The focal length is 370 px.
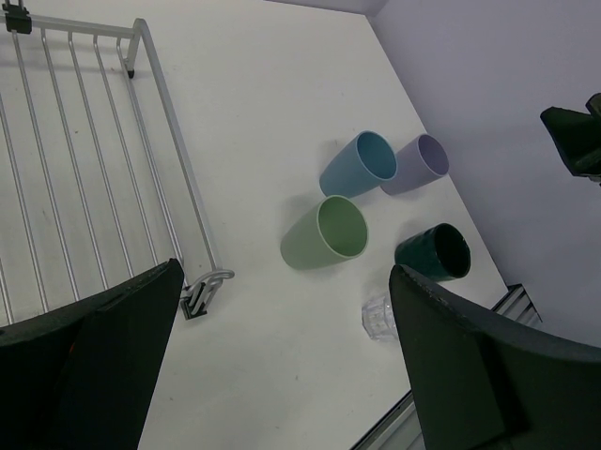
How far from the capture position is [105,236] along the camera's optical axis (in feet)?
1.257

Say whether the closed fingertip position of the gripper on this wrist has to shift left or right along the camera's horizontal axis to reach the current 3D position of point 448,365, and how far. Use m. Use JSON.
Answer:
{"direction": "right", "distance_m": 0.043}

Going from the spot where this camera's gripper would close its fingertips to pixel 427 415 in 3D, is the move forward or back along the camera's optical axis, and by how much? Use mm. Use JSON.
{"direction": "back", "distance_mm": 43}

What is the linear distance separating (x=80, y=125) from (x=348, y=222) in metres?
0.332

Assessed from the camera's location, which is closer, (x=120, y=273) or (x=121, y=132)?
(x=120, y=273)

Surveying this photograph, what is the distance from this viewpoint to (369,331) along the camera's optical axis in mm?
526

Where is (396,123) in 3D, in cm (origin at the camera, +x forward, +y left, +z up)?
(75.6, -20.1, 21.5)

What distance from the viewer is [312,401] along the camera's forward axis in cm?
44.5

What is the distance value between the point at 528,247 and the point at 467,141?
25.9cm

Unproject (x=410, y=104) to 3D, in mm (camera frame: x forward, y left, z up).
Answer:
(815, -249, 274)

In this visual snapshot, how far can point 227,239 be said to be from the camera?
1.504 feet

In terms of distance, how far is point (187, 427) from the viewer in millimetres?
364

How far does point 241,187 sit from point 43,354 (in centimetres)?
43.5

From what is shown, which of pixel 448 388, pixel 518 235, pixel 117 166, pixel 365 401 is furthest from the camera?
pixel 518 235

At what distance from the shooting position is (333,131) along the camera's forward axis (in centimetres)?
63.9

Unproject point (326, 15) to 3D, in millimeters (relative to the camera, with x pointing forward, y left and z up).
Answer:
(754, -56, 439)

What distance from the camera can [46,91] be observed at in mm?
400

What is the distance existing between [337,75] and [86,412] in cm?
71.3

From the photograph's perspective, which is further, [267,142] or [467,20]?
[467,20]

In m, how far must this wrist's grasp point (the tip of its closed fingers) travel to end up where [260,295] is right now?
0.317

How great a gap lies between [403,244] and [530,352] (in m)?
0.567

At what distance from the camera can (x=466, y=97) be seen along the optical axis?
2.538 ft

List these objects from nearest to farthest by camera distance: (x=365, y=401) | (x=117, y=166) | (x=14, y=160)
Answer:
(x=14, y=160)
(x=117, y=166)
(x=365, y=401)

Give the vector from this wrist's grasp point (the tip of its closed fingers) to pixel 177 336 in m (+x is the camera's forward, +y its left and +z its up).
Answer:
(0.238, 0.123, -0.098)

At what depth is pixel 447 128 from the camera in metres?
0.821

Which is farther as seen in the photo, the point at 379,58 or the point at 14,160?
the point at 379,58

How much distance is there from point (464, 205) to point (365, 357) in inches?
17.76
